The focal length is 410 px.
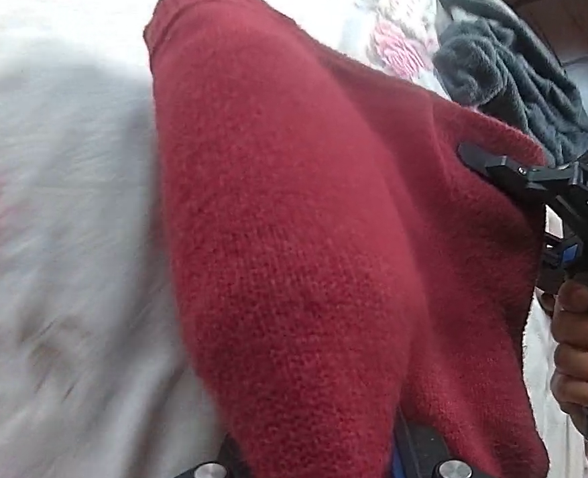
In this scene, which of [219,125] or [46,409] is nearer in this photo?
[219,125]

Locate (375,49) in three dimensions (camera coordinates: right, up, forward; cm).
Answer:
(10.5, 26.2, 51.6)

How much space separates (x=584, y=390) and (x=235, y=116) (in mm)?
239

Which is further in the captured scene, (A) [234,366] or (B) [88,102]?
(B) [88,102]

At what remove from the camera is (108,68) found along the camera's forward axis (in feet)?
0.840

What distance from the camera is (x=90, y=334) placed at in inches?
7.09

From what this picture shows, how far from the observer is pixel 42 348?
0.164 metres

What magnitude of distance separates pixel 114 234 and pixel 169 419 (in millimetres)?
102

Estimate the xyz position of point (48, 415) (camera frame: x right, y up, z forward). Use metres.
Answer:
(-0.115, -0.076, 0.153)

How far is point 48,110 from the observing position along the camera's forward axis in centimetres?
21.5

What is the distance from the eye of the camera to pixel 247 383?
0.091 meters

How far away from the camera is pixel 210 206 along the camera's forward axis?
11.0cm

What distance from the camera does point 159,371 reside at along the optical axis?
0.628 feet

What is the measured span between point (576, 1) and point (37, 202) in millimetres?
1779

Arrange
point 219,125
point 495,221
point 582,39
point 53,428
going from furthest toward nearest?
point 582,39 > point 495,221 > point 53,428 > point 219,125

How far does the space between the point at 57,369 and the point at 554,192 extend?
0.269 m

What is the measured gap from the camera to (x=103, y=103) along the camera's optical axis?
9.61 inches
